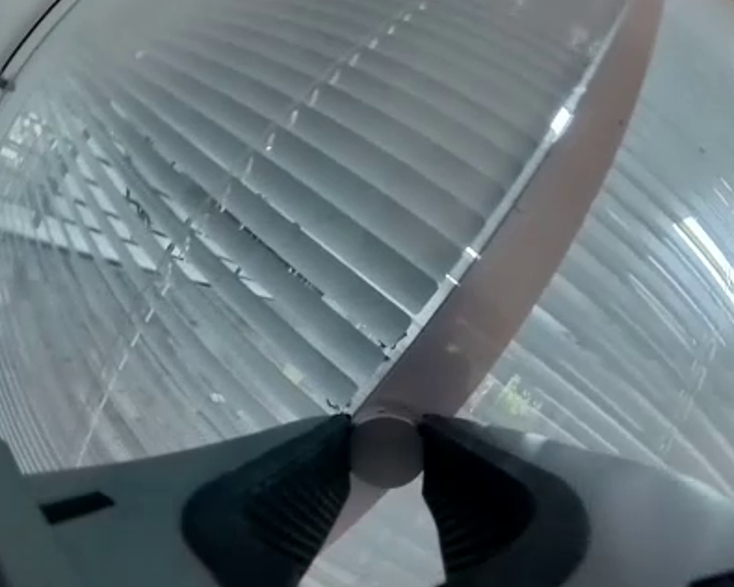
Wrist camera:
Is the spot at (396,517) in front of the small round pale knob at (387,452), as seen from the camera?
No
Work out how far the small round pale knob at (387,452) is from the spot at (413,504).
The estimated distance from the spot at (413,504) to the small round pale knob at (387,452) is 5.9 cm.
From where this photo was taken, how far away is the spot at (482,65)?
The distance from the camera to the spot at (482,65) is 15.3 cm.
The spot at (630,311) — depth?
Measured from the camera, the spot at (630,311) is 12.6 cm away.
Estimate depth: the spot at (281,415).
From where the picture was taken, the spot at (281,415) is about 15.1 cm away.
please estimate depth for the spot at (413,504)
The distance between the lens and the spot at (413,504) is 13.4 cm.
